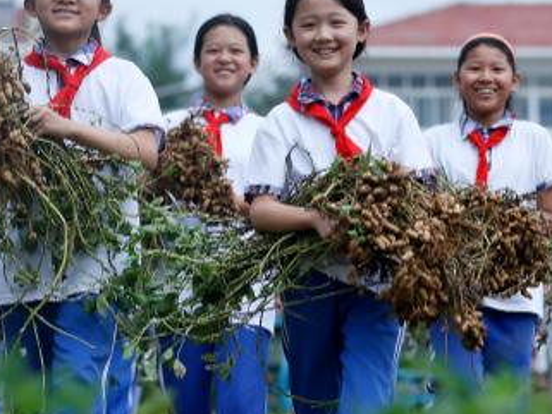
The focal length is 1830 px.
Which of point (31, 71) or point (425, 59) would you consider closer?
point (31, 71)

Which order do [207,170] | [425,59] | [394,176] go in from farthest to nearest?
[425,59] > [207,170] > [394,176]

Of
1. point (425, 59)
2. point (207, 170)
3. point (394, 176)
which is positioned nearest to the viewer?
point (394, 176)

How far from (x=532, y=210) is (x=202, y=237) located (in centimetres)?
125

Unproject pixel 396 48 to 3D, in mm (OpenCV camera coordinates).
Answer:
(3434, -4512, 52317)

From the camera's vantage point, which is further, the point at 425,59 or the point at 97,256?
the point at 425,59

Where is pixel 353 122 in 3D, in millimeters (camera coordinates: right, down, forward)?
(289, -315, 6849)

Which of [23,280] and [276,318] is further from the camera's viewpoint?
[276,318]

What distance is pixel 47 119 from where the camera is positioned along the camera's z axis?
257 inches

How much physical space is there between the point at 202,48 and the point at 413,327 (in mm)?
3301

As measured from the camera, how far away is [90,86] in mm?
7020

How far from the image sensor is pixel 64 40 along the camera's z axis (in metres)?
7.07

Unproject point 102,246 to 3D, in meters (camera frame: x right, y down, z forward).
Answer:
(-0.64, 0.15, 6.77)

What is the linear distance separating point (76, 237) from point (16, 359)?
3235 millimetres

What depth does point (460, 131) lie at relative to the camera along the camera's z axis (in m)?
8.39

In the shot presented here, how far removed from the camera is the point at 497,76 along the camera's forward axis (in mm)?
8389

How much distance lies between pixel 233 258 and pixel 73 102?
0.87 metres

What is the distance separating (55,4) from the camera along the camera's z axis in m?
7.05

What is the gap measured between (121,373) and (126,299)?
2315 millimetres

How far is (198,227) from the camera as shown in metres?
6.99

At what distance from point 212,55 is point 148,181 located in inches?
88.4

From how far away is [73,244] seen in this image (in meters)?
6.58

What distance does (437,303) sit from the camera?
241 inches
